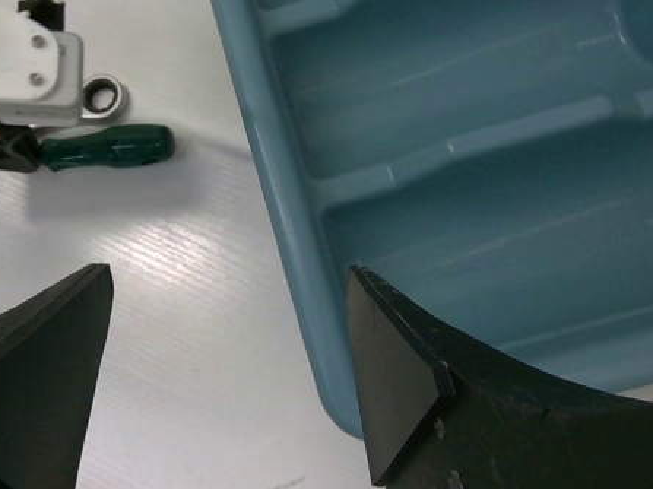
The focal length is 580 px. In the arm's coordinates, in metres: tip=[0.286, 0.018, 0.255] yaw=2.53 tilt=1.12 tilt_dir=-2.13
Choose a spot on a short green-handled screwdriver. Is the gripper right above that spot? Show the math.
Short green-handled screwdriver: pixel (123, 145)
Where the gripper would land: (280, 322)
Error right in the picture: about -0.105 m
Error up in the picture: about 0.119 m
Picture right, in the arm's axes = (cos(yaw), sin(yaw)) = (cos(2.53), sin(2.53)) = (-0.819, 0.574)
Picture up, in the arm's axes = (-sin(yaw), cos(yaw)) = (-0.574, -0.819)
Move = error right * picture right + error up * picture up = -0.105 * (-0.819, 0.574) + 0.119 * (-0.574, -0.819) = (0.018, -0.158) m
New position = tip + move = (0.286, 0.018) + (0.018, -0.158) = (0.304, -0.140) m
Distance to move = sqrt(0.018^2 + (-0.158)^2) = 0.159 m
Lined up (within 0.02 m)? 0.159 >= 0.02, so no
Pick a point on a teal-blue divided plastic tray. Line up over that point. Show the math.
Teal-blue divided plastic tray: pixel (463, 38)
Where the gripper would land: (280, 322)
Error right in the picture: about 0.128 m
Error up in the picture: about 0.188 m
Picture right, in the arm's axes = (cos(yaw), sin(yaw)) = (cos(2.53), sin(2.53)) = (-0.819, 0.574)
Picture up, in the arm's axes = (-sin(yaw), cos(yaw)) = (-0.574, -0.819)
Move = error right * picture right + error up * picture up = 0.128 * (-0.819, 0.574) + 0.188 * (-0.574, -0.819) = (-0.213, -0.081) m
New position = tip + move = (0.286, 0.018) + (-0.213, -0.081) = (0.073, -0.063) m
Distance to move = sqrt((-0.213)^2 + (-0.081)^2) = 0.228 m
Lined up before the move (within 0.02 m)? 0.228 >= 0.02, so no
